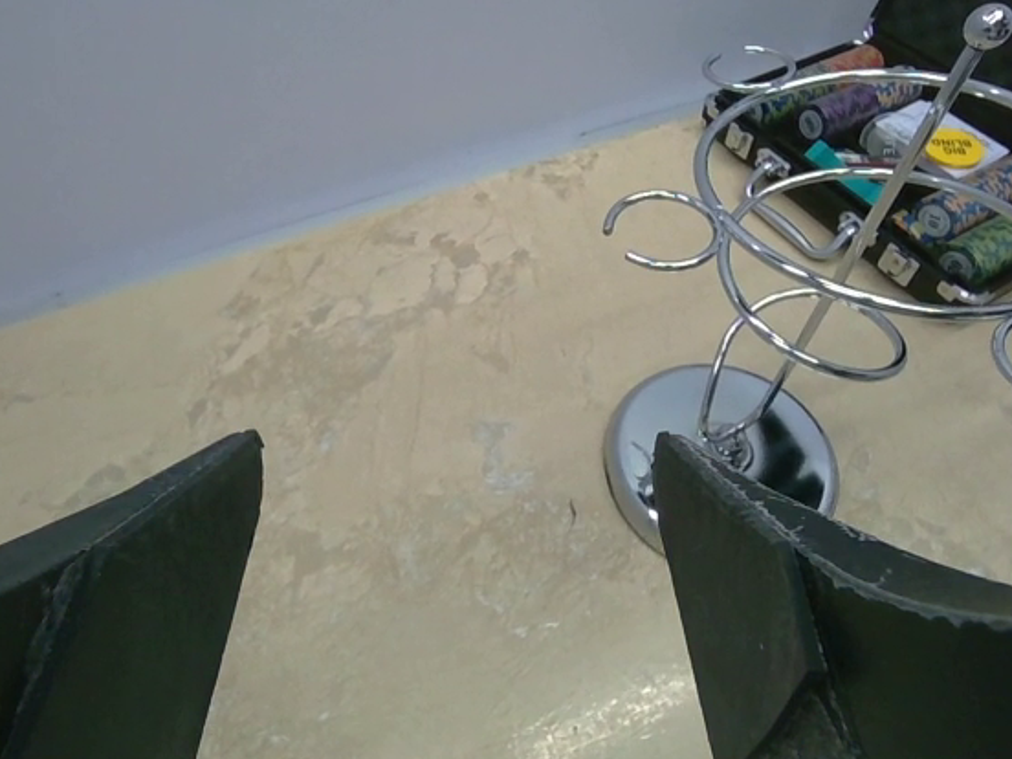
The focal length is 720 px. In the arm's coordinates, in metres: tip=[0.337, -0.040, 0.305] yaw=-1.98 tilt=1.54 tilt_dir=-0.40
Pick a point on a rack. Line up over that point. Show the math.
Rack: pixel (741, 413)
Spot straight below the gripper: (494, 743)
Gap right in the image ~ 0.165 m
Gap up in the image ~ 0.188 m
Image right, in the arm's axes = (cos(yaw), sin(yaw)) = (cos(-1.98), sin(-1.98)) = (-0.398, -0.917)
Image up, in the arm's axes = (-sin(yaw), cos(yaw)) = (0.917, -0.398)
Move = gap right * image right + gap up * image up = 0.165 * (-0.398, -0.917) + 0.188 * (0.917, -0.398) = (0.107, -0.226) m
Target = tip + move = (0.337, -0.040) + (0.107, -0.226) = (0.444, -0.266) m
Length of the move = sqrt(0.107**2 + (-0.226)**2) = 0.250 m
Lined up to begin with (within 0.02 m)? 0.250 >= 0.02, so no
